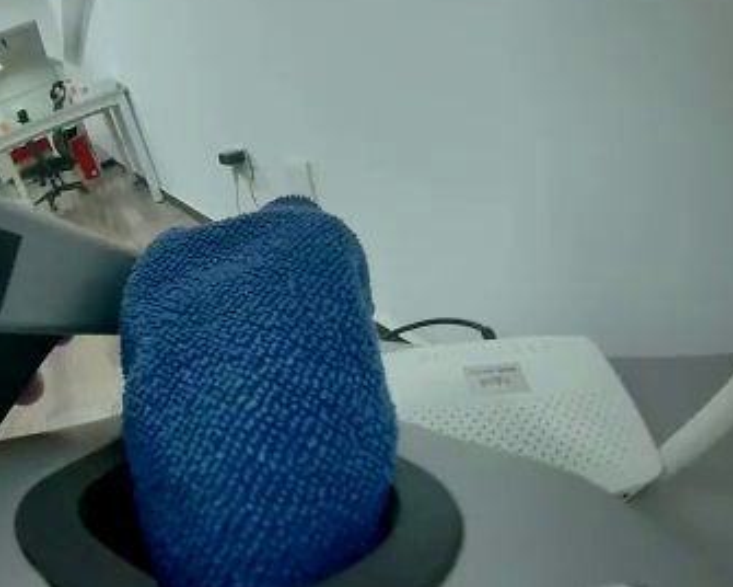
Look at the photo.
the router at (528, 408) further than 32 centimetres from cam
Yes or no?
No.
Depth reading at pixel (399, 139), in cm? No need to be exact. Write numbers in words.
Forty-six centimetres.
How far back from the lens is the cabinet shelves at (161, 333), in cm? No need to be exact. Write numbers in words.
Not visible.
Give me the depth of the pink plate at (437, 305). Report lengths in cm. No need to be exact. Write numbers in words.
Not in the image.
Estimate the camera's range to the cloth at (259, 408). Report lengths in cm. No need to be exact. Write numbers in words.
Five centimetres.
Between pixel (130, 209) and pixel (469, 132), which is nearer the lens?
Pixel (469, 132).
